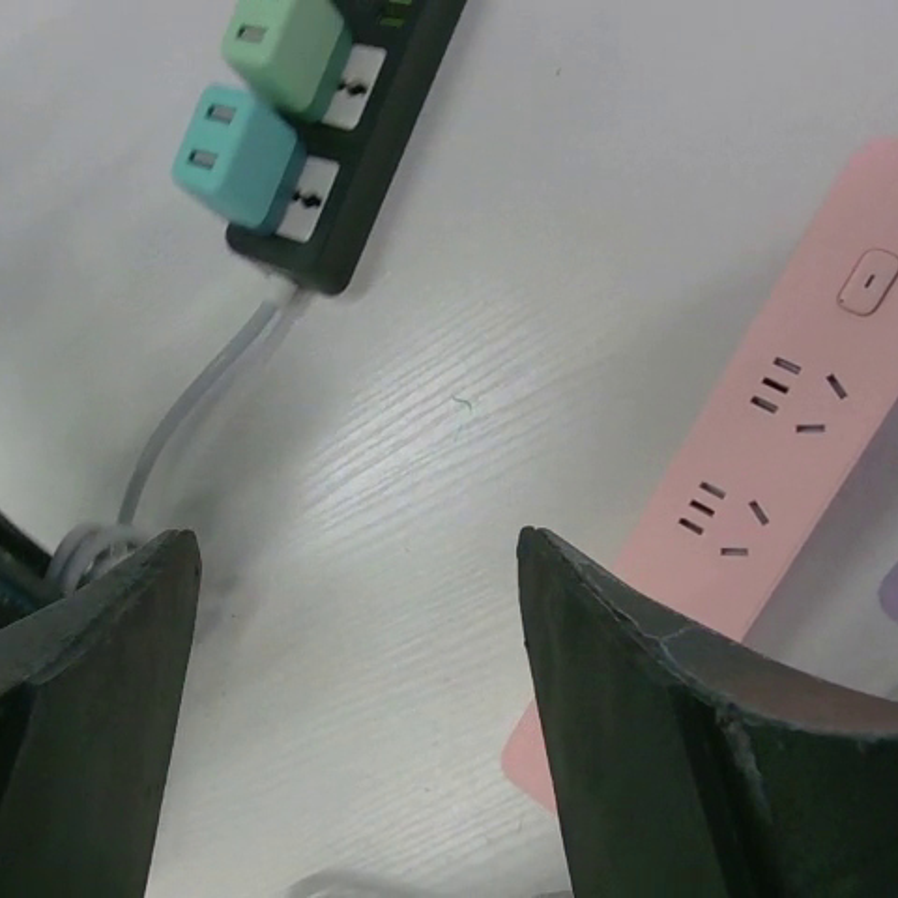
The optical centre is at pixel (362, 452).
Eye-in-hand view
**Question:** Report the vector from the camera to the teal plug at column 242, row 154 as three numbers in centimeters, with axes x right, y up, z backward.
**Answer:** [-4.4, 11.0, -29.9]

